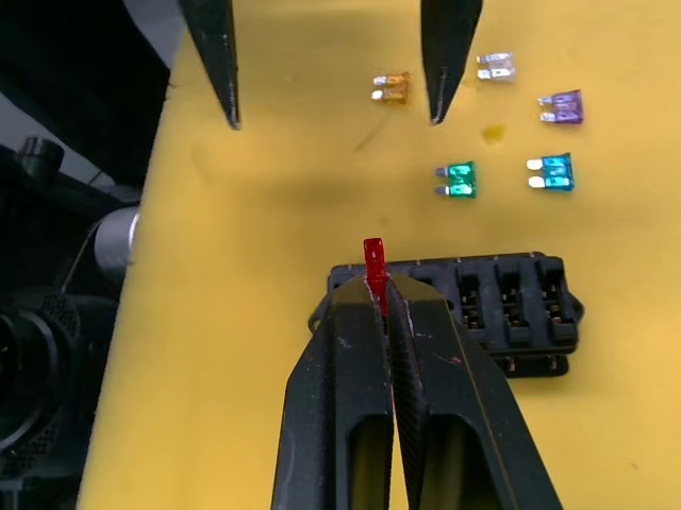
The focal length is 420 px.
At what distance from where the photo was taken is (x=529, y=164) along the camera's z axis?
0.653 ft

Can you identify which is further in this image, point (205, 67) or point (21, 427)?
point (21, 427)

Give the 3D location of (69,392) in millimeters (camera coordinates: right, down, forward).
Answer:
(-183, 94, 282)

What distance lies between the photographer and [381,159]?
0.696 ft

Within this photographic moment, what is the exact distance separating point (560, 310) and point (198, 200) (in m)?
0.174

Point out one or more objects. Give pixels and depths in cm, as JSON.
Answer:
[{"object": "red fuse", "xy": [375, 262], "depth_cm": 10.1}, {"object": "orange fuse", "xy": [392, 87], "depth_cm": 22.4}, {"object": "purple fuse", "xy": [565, 104], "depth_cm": 20.3}, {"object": "teal fuse", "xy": [552, 171], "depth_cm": 19.1}, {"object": "grey fuse", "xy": [496, 66], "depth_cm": 22.1}, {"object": "green fuse", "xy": [459, 177], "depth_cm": 19.7}]

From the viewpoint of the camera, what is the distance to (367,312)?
0.075m

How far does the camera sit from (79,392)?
0.945 feet

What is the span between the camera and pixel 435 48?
133mm

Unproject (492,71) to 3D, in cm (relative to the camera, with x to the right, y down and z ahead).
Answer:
(8.3, -9.8, 22.0)

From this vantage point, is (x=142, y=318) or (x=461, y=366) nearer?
(x=461, y=366)

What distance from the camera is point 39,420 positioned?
26.5 cm

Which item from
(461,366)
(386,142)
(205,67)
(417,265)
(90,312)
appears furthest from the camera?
(90,312)

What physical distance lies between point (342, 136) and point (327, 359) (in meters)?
0.170

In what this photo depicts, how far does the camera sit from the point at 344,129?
221mm

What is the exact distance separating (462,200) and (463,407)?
6.06 inches

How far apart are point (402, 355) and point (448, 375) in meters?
0.011

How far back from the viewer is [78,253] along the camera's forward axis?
1.195 ft
